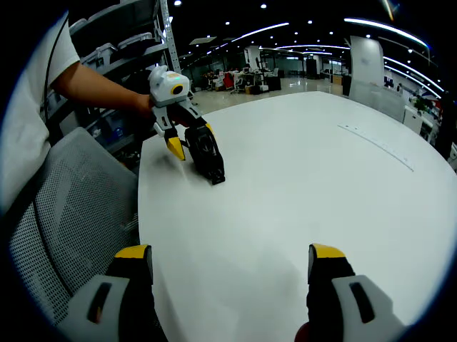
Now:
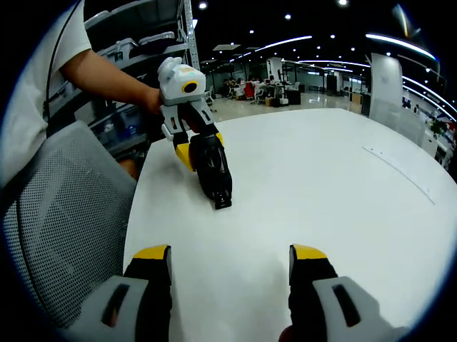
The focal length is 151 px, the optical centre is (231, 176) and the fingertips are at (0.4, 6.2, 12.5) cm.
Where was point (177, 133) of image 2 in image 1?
[168, 129]
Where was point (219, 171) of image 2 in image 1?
[212, 154]
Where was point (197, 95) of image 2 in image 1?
[183, 95]
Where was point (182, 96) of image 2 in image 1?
[171, 98]
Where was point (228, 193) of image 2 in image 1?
[221, 171]
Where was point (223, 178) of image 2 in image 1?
[215, 160]
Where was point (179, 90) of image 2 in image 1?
[168, 93]
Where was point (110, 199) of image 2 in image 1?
[115, 195]
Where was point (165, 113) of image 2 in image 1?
[156, 113]
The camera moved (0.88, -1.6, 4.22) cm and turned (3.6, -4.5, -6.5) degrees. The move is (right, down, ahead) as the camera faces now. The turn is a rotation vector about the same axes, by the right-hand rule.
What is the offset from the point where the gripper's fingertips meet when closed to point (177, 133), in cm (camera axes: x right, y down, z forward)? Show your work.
In image 1: (168, 129)
Lens distortion: too large to triangulate
Depth by eye ~ 23.9 cm
Right of the camera ~ -9.2 cm
Down from the camera ~ -7.2 cm
Offset = (right, down, depth) - fingertips = (-9.2, -7.2, 23.9) - (0.4, 6.2, 12.5) = (-9.6, -13.4, 11.4) cm
Between the fingers? no
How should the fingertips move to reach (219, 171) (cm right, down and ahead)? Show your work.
In image 1: (212, 154)
Lens distortion: small
With the camera's turn undone = (212, 154) rotated by (-3.6, 4.5, 6.5) degrees = (226, 162)
Shift in y = 162 - 171 = -9 px, too small to triangulate
Depth by eye ~ 20.6 cm
Right of the camera = (x - centre x) * depth / focal length = (219 - 231) * 20.6 / 151 = -1.6 cm
Down from the camera = (y - centre y) * depth / focal length = (171 - 176) * 20.6 / 151 = -0.7 cm
Offset = (right, down, depth) - fingertips = (-1.6, -0.7, 20.6) - (0.4, 6.2, 12.5) = (-2.0, -6.9, 8.1) cm
Between the fingers? no
